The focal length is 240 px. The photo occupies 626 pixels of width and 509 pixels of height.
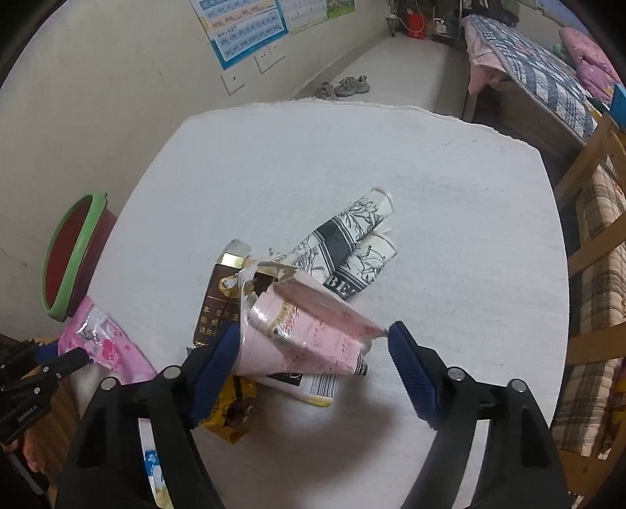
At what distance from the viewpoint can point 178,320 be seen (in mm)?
182

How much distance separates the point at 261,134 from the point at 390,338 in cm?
25.4

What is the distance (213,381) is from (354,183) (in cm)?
18.2

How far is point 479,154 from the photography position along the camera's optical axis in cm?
18.9

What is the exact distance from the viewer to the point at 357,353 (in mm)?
119

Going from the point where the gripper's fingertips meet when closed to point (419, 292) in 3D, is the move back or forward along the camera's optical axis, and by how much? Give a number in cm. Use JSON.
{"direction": "forward", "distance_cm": 2.7}

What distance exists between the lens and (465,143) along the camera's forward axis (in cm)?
19.6

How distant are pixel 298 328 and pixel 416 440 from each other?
11.6 cm

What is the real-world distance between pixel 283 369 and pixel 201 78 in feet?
2.616

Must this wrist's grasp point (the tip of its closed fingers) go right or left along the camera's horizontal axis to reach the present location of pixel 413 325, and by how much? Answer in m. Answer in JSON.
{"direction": "right", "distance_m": 0.066}

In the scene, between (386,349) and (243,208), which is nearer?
(386,349)

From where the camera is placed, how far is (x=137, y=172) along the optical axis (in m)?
0.489

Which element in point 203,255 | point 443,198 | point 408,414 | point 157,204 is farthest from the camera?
point 157,204

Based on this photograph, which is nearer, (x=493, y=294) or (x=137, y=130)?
(x=493, y=294)

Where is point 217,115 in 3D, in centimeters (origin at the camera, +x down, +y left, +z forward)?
(-22.6, 14.7, 29.3)

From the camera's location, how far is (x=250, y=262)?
0.535 feet

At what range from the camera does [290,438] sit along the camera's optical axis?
5.26 inches

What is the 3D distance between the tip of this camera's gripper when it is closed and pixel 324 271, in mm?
34

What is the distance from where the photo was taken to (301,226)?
19.2cm

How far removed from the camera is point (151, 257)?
0.706 ft

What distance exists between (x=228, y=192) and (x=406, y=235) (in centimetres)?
17.1

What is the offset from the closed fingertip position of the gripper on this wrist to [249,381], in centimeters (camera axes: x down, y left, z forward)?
(4.2, 4.4, 1.4)

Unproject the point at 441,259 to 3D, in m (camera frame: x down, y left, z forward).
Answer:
(-0.004, -0.095, 0.161)

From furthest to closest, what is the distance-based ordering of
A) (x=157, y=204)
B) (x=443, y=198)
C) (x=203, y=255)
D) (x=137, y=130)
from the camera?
(x=137, y=130)
(x=157, y=204)
(x=203, y=255)
(x=443, y=198)

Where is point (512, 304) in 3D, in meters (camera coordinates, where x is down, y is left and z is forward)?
(0.031, -0.153, 0.136)

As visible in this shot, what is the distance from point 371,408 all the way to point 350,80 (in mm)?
1253

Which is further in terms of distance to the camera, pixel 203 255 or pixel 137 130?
pixel 137 130
